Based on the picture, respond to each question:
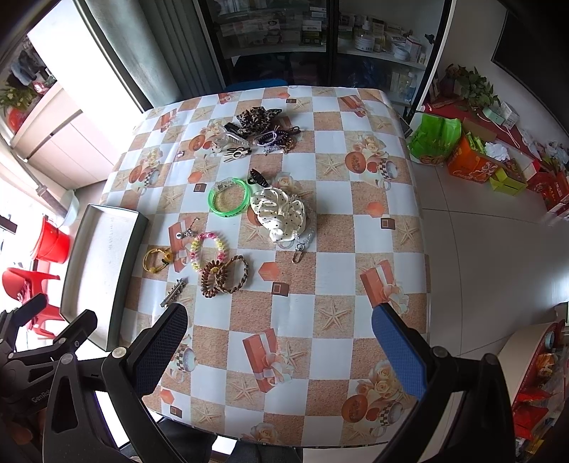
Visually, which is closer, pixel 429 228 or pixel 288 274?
pixel 288 274

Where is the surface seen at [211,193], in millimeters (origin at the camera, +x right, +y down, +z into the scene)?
(-124, -90, 382)

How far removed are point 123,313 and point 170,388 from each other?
0.173 meters

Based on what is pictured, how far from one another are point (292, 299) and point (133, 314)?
0.304 m

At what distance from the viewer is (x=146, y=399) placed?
0.282 meters

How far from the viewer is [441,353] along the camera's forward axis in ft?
0.197

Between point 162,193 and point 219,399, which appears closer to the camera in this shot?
point 219,399

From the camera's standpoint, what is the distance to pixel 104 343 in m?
0.314

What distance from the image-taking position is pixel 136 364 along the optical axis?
6.1 cm

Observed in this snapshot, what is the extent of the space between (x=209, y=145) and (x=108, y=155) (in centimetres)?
98.1

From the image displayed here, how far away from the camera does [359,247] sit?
1.098 ft

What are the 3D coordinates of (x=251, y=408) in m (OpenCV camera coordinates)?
(-0.043, 0.262, 0.273)

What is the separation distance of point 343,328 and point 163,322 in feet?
0.912

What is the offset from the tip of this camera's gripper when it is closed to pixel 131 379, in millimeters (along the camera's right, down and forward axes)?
(-56, 15, -73)

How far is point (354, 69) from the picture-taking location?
67.3cm

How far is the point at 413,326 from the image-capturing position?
10.98 inches

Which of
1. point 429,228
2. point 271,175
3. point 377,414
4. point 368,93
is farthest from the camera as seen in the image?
point 429,228

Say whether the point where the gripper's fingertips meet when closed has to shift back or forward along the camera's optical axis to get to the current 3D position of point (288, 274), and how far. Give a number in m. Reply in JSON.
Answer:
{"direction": "forward", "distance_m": 0.208}

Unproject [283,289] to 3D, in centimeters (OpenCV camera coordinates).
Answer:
(0.7, 7.0, 33.1)

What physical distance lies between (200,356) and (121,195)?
0.413 meters

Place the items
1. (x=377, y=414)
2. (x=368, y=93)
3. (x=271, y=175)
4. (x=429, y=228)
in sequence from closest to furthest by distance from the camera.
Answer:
1. (x=377, y=414)
2. (x=271, y=175)
3. (x=368, y=93)
4. (x=429, y=228)

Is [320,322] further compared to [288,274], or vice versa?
[288,274]

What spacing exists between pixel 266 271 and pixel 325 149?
0.265m

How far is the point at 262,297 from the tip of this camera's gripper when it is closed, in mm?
208

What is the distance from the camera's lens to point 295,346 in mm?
301

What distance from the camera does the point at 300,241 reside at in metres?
0.349

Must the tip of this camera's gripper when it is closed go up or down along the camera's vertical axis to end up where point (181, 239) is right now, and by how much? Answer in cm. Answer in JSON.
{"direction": "up", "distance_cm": 4.2}
